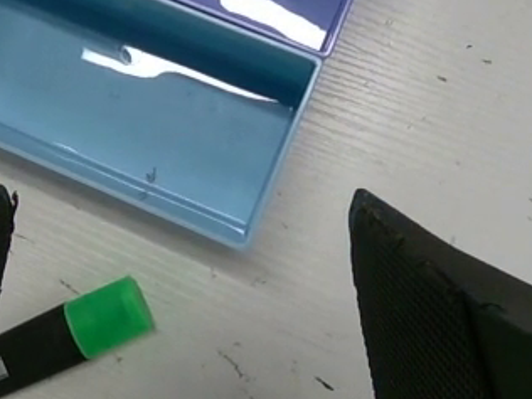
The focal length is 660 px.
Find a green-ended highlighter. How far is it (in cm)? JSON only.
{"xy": [61, 340], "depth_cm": 29.1}
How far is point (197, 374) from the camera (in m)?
0.30
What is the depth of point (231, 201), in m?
0.30
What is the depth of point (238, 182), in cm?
30.1
